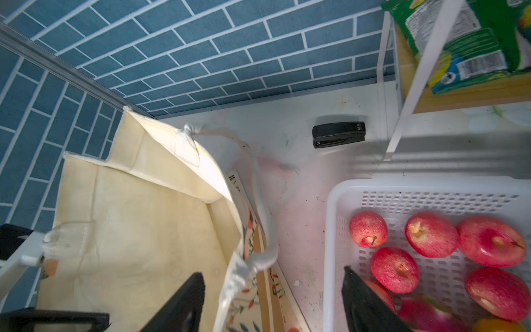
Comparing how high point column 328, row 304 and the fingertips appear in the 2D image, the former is lower.
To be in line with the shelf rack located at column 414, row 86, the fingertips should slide 145 mm to the right.
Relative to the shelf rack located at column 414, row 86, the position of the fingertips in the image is lower.
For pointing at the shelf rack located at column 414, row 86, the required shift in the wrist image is up.
